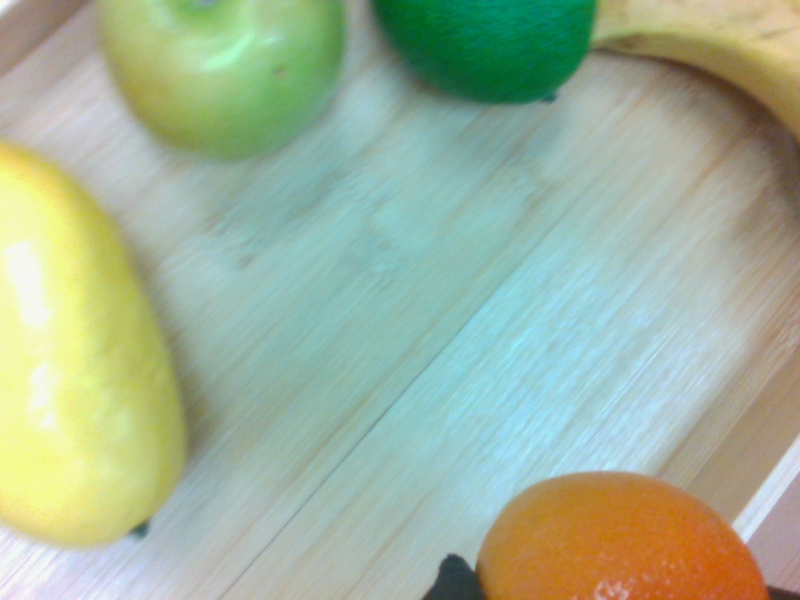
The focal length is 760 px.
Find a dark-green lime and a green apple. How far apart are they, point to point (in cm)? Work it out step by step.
Dark-green lime: pixel (488, 50), depth ≈ 20.1 cm
Green apple: pixel (226, 78), depth ≈ 18.2 cm
Difference across the image ≈ 6.6 cm
Depth difference = 20.1 − 18.2 = 1.9 cm
Straight-line distance = √(difference across the image² + depth difference²) = √(6.6² + 1.9²) = 6.9 cm
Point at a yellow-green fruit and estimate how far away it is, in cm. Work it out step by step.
Location: (93, 428)
Edges: (93, 201), (93, 544)
Size in pixels = 544 − 201 = 343 px
Actual size ≈ 8.5 cm
Depth = focal length × actual size / size in pixels = 760 × 8.5 / 343 = 18.8 cm
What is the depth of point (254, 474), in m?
0.228
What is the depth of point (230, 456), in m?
0.228
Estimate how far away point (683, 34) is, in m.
0.228
